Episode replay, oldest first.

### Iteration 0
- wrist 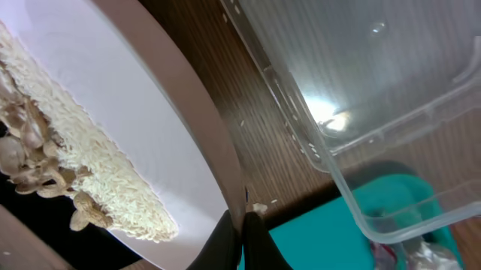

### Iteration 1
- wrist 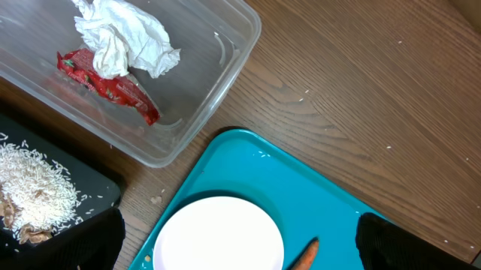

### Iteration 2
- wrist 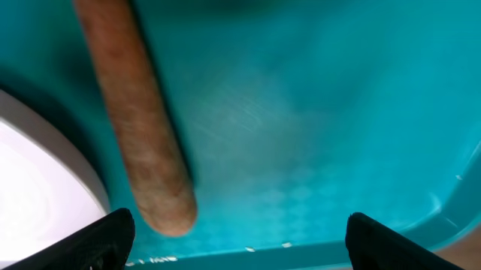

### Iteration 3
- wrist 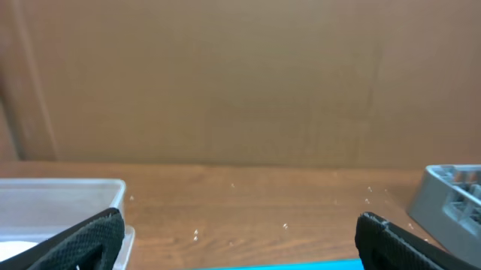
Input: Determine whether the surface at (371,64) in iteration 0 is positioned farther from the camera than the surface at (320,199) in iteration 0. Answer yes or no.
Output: No.
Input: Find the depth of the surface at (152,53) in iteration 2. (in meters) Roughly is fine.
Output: Somewhere near 0.10 meters.
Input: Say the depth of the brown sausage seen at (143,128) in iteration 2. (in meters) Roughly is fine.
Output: 0.10 meters or so.
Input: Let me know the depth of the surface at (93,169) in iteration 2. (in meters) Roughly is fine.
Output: About 0.12 meters.
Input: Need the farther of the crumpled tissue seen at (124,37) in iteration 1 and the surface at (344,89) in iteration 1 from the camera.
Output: The more distant is the surface at (344,89) in iteration 1.
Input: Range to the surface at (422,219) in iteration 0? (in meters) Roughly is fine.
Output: It's 0.14 meters away.
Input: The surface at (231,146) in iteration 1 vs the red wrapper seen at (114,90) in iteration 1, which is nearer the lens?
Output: The closer one is the red wrapper seen at (114,90) in iteration 1.
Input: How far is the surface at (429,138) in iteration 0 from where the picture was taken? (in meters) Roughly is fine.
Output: It's about 0.24 meters away.
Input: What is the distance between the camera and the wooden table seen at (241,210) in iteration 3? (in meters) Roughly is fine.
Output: Depth: 0.49 meters.
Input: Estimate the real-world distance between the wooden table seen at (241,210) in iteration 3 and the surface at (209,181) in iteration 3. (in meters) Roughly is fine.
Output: Approximately 0.12 meters.
